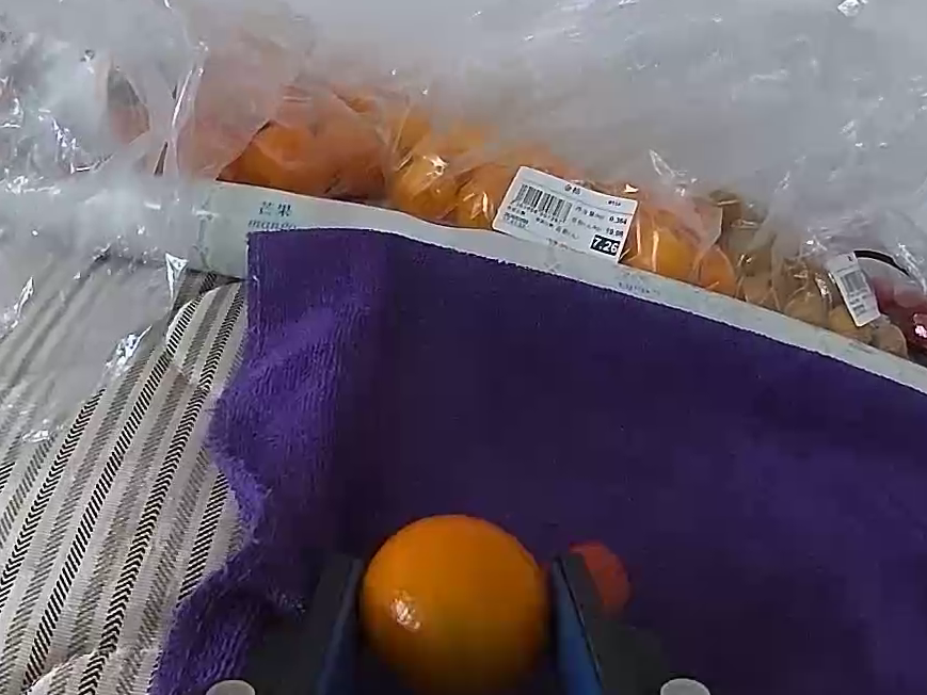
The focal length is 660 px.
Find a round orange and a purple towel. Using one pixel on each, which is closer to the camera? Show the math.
Round orange: at (450, 596), depth: about 10.3 cm
Purple towel: at (841, 548), depth: about 19.0 cm
Comparison: 10.3 < 19.0
Closer to the camera: round orange
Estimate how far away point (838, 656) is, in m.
0.158
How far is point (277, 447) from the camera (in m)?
0.131
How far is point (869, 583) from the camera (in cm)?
18.0
